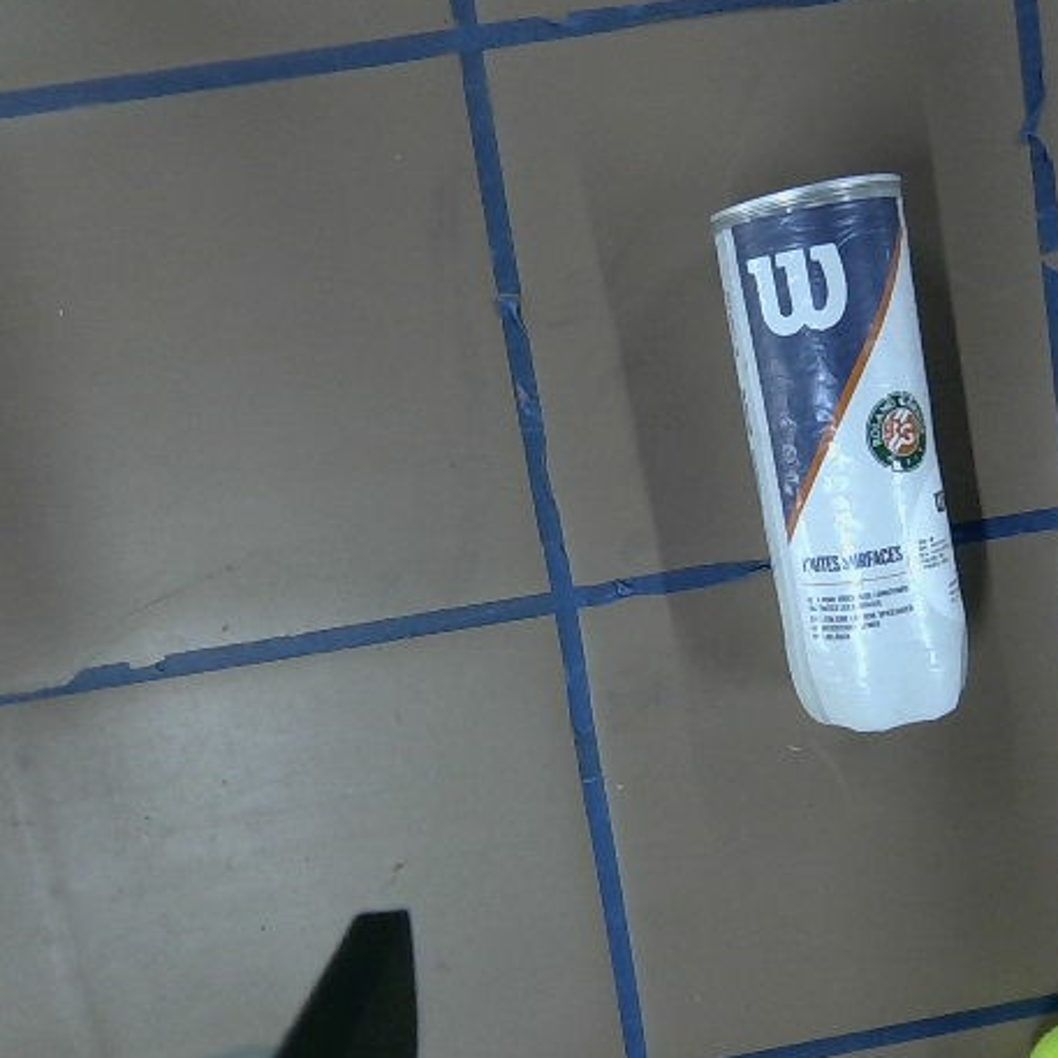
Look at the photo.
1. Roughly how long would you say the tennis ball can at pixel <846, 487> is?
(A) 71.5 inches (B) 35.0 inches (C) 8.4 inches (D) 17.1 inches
(C)
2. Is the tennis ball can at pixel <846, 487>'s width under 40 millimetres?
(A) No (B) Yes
(A)
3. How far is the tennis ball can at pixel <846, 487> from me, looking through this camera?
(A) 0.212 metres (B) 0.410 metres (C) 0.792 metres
(B)
